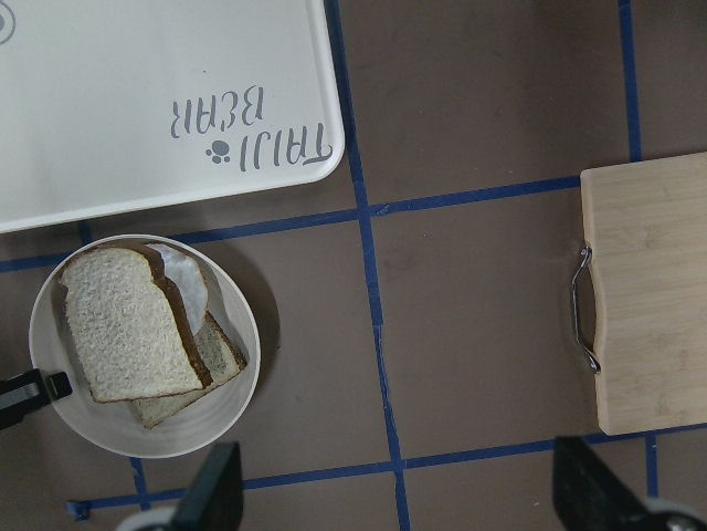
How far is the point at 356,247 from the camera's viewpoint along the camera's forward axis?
449mm

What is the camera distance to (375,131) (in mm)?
434

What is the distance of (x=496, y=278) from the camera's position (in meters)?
0.45

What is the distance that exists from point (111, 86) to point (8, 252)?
17.5 cm

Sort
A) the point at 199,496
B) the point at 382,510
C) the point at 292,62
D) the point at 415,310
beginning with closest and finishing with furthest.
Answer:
1. the point at 199,496
2. the point at 292,62
3. the point at 415,310
4. the point at 382,510

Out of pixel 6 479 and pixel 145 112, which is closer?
pixel 145 112

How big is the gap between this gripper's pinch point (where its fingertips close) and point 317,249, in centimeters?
30.3

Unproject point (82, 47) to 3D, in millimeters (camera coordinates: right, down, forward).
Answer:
(-231, -179, 422)

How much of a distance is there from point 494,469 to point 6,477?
46.6cm

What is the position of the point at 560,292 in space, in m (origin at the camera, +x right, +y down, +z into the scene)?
(0.178, 0.027, 0.454)

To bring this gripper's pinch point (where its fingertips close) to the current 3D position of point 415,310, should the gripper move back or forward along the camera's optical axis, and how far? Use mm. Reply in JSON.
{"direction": "forward", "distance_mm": 298}

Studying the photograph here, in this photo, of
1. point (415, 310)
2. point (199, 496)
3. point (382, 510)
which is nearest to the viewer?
point (199, 496)

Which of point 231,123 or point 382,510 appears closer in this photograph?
point 231,123

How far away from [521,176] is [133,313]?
13.58 inches

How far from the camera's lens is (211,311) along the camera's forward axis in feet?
1.49

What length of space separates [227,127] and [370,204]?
0.452 ft

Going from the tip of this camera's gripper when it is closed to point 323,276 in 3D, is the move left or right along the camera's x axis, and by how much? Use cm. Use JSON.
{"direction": "left", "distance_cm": 4.4}

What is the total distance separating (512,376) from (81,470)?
41.6 cm

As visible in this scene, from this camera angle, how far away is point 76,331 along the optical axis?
0.43 m

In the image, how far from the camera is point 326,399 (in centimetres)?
47.2

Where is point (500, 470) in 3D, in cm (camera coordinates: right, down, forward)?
(13.3, 19.7, 48.2)

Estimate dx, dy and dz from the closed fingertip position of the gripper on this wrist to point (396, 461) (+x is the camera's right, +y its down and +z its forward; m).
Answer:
(0.023, 0.128, 0.321)

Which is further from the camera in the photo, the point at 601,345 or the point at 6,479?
the point at 6,479

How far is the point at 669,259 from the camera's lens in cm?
43.2

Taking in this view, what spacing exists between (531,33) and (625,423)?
1.144ft

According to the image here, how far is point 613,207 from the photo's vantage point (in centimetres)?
42.7

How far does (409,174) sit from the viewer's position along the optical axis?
0.44m
